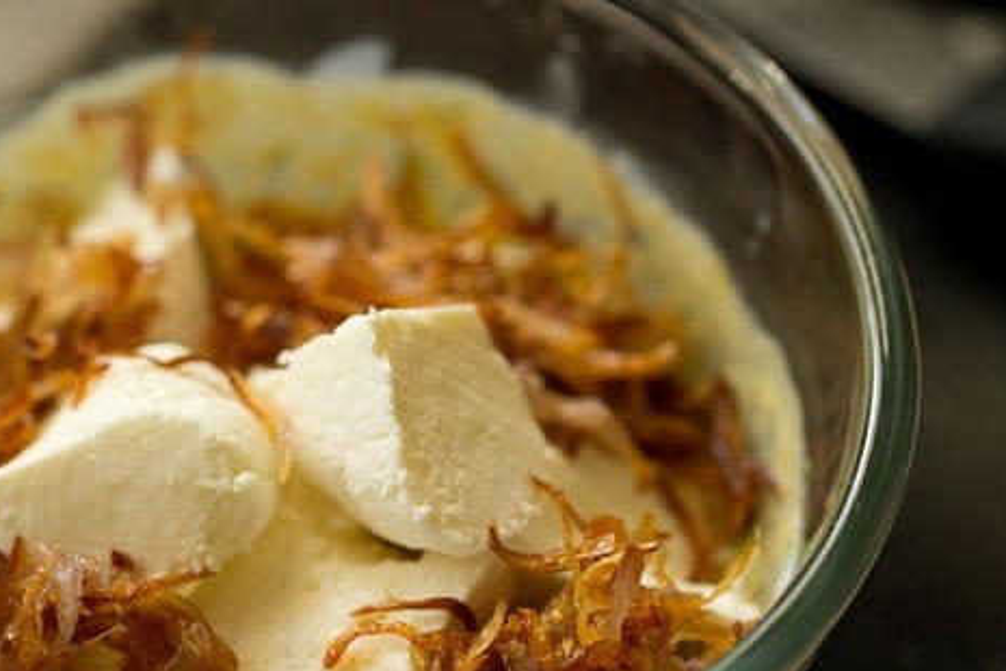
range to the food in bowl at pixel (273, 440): 284 millimeters
